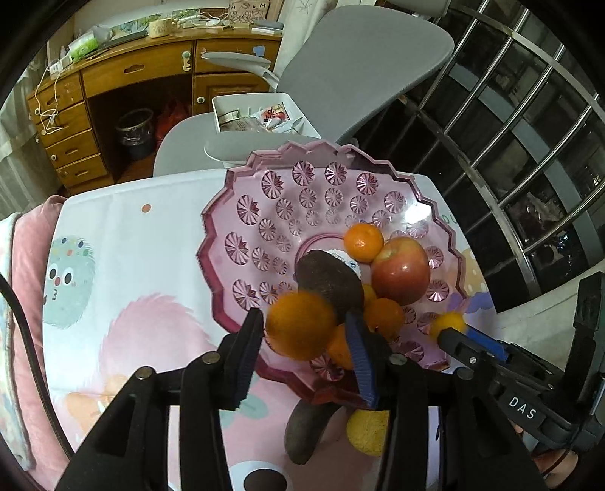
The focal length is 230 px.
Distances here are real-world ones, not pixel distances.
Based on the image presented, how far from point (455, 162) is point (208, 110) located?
3.068 ft

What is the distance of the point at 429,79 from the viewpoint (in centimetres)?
42.4

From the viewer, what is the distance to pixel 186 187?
25.8cm

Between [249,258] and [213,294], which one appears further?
[249,258]

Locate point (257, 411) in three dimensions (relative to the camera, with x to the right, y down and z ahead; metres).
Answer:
(-0.039, 0.138, 0.172)

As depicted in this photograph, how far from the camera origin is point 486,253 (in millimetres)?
418

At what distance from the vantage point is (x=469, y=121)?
376mm

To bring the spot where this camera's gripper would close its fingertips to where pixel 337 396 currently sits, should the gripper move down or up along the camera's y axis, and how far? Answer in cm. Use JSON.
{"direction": "down", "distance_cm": 5.9}

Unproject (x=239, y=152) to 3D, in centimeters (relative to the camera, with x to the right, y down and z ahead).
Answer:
(-7.8, -13.3, 27.0)

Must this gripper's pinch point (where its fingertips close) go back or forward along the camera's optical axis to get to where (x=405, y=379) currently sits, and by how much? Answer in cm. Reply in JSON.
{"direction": "back", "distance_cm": 6.9}

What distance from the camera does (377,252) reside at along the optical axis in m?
0.24

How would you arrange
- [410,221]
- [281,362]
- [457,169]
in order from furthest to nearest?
[457,169] > [410,221] > [281,362]

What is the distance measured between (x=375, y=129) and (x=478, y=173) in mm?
401

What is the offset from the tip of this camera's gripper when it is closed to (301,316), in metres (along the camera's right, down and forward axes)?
(0.000, 0.005, 0.021)

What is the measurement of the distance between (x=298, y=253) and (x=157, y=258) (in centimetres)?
15.3

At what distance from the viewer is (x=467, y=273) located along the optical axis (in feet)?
1.05

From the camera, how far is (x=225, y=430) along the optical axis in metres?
0.16

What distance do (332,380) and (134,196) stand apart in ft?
0.97

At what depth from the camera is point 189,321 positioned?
0.633ft

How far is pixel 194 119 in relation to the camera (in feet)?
1.99

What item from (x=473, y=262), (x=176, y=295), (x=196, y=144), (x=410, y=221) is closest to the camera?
(x=176, y=295)

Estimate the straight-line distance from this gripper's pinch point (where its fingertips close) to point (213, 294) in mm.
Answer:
61

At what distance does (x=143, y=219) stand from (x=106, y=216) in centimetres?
5.9

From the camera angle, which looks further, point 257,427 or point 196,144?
point 196,144

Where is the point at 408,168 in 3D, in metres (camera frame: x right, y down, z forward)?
(0.316, -0.260, 0.602)

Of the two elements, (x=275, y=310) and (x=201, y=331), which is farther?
(x=201, y=331)

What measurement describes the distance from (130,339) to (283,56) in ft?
2.91
